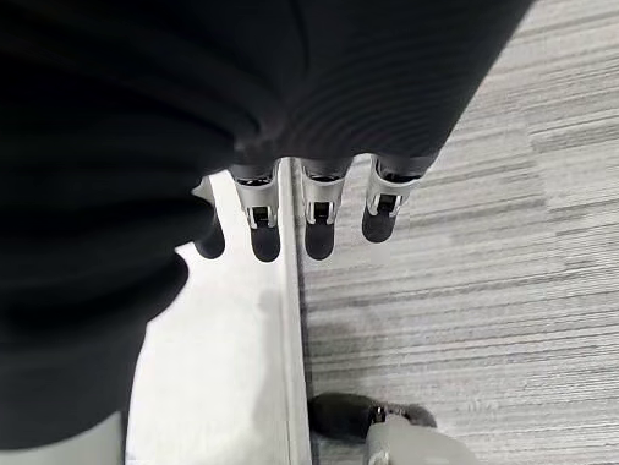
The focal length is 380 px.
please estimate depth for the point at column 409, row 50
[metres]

0.064 m, roughly.

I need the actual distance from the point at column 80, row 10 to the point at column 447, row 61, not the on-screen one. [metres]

It comes to 0.054 m.

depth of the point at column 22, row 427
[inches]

The depth is 2.2 in.

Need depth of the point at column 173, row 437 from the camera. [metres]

The camera is 0.209 m from the point at column 173, row 437.

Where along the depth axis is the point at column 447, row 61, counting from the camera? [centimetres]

About 6.8 cm.

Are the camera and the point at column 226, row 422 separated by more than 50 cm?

nope

